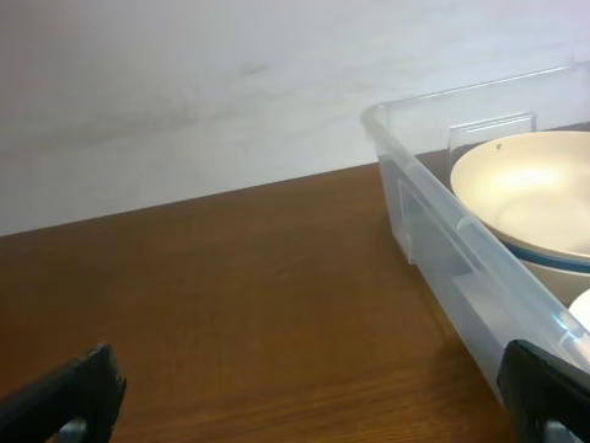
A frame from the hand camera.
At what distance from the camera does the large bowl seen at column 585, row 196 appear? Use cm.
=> about 36.9 centimeters
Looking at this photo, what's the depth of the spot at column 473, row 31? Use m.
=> about 0.540 meters
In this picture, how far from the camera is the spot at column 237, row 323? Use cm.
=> about 37.1 centimeters
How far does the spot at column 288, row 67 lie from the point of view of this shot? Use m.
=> about 0.559 meters
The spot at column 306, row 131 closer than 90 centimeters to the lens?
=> yep
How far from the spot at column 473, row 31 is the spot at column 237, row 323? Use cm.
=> about 49.7 centimeters
